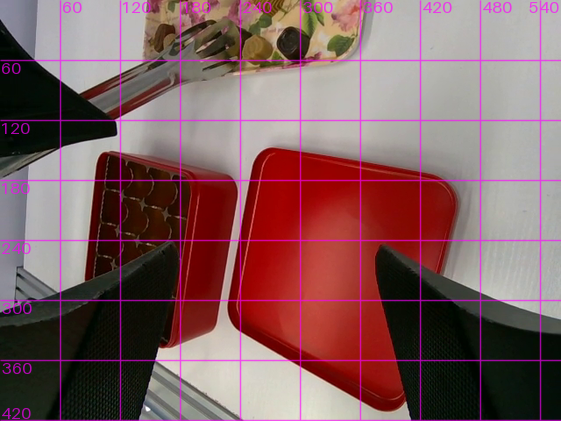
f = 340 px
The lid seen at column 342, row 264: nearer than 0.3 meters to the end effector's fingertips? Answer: Yes
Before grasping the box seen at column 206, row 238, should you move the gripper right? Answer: No
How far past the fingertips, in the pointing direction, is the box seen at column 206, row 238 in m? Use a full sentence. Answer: Ignoring sideways offset, the box seen at column 206, row 238 is ahead of the fingertips along the approach axis by 0.112 meters.
